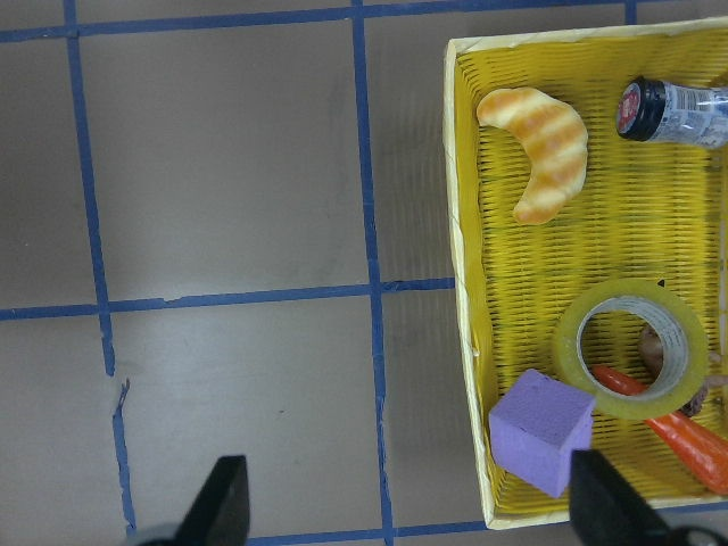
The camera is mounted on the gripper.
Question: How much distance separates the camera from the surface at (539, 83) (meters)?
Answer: approximately 0.444 m

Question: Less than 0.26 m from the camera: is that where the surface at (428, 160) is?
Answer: no

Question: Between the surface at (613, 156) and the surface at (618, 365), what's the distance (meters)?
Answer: approximately 0.190 m

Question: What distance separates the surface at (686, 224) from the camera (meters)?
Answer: approximately 0.473 m

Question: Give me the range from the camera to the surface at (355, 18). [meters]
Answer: approximately 0.448 m

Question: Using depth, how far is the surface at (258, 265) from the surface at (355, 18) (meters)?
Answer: approximately 0.228 m

